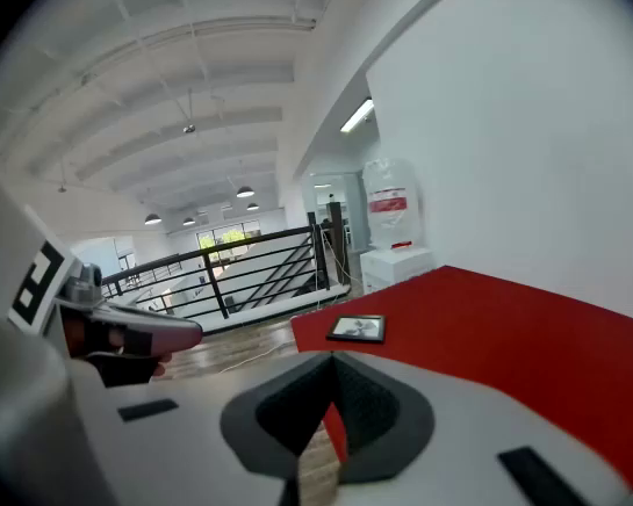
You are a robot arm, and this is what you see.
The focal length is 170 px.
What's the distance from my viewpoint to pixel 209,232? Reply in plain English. From the lens, pixel 209,232 is about 17.4 ft away.
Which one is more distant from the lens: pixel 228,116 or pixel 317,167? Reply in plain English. Of pixel 228,116 and pixel 317,167, the one farther from the camera is pixel 317,167.
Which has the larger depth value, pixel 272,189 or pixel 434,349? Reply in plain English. Comparing pixel 434,349 and pixel 272,189, the more distant object is pixel 272,189.
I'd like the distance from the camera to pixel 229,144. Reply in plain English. The camera sees pixel 229,144 at a depth of 13.6 ft.
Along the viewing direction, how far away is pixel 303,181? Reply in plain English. The image puts pixel 303,181 at a depth of 14.7 ft.
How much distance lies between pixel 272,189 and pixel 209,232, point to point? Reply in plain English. The real-world distance between pixel 272,189 and pixel 209,232 is approximately 8.1 ft.
